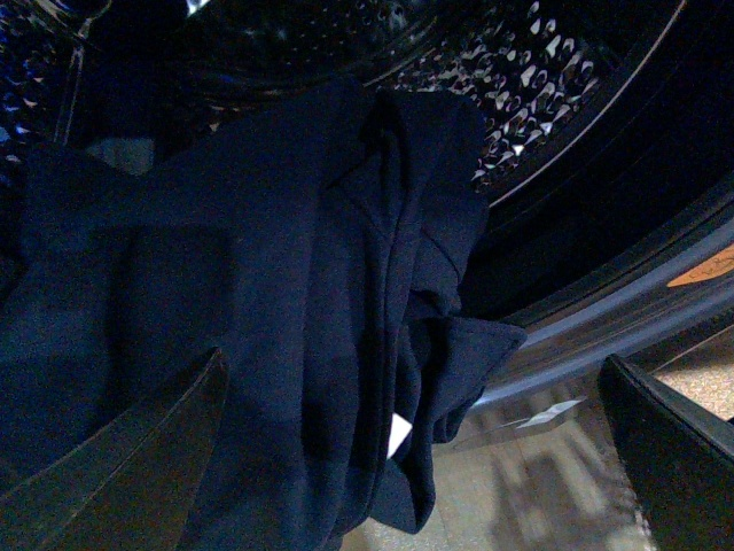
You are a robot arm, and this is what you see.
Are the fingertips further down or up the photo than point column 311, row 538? up
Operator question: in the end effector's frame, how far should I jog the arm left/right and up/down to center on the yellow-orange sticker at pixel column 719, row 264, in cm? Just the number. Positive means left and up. -17.3, -4.3
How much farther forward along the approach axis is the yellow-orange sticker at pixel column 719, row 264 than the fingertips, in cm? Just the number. 12.9
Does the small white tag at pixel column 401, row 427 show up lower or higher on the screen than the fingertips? lower
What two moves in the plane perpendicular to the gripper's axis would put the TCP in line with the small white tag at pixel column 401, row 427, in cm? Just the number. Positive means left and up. -0.7, -10.3
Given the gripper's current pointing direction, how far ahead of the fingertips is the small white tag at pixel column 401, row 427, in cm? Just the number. 7.7
